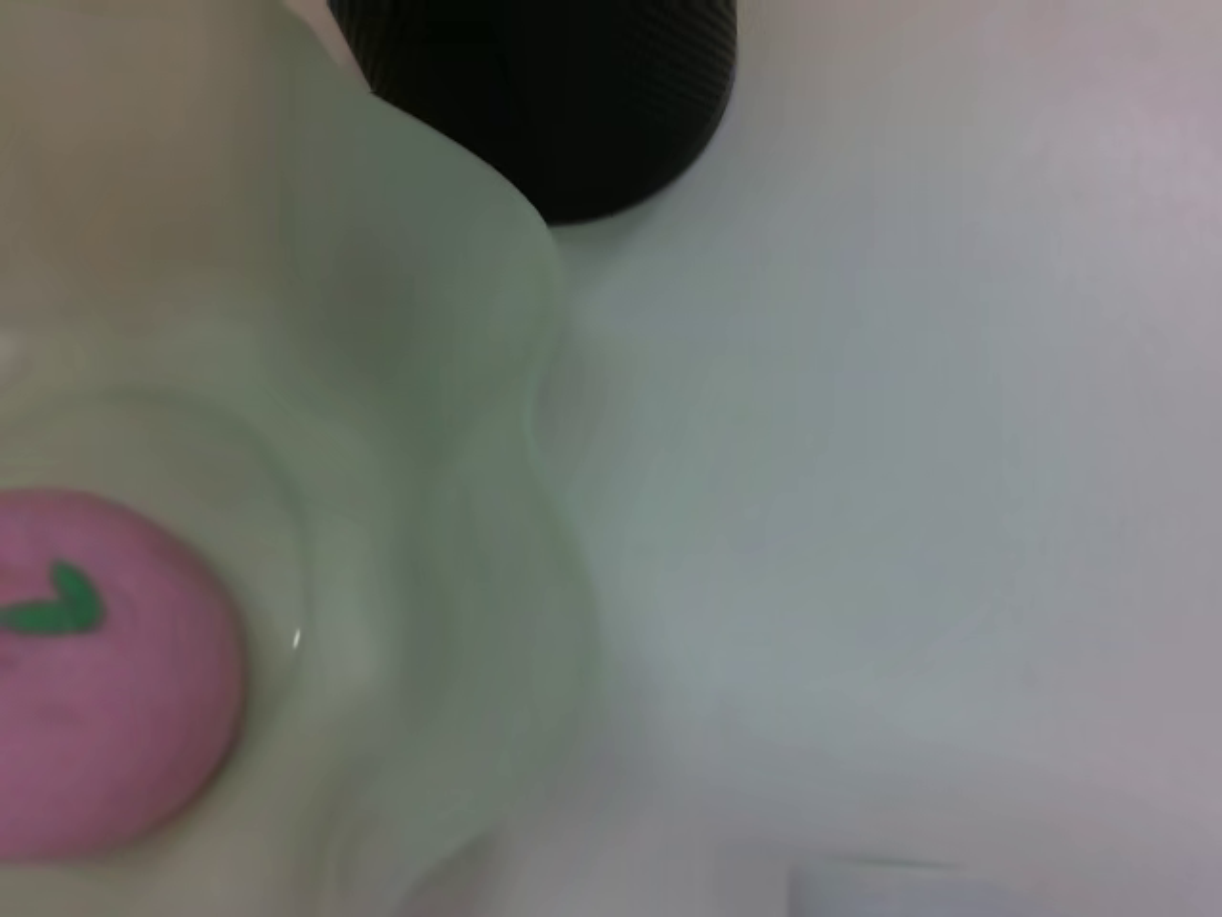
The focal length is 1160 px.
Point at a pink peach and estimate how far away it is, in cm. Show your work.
Location: (96, 669)
Endpoints: (123, 507), (123, 843)
Apparent size = 843 - 507 = 336 px
Actual size ≈ 5.9 cm
Distance = focal length * actual size / apparent size = 1160 * 5.9 / 336 = 20.4 cm
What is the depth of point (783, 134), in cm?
25.1
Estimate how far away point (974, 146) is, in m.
0.245
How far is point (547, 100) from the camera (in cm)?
20.9
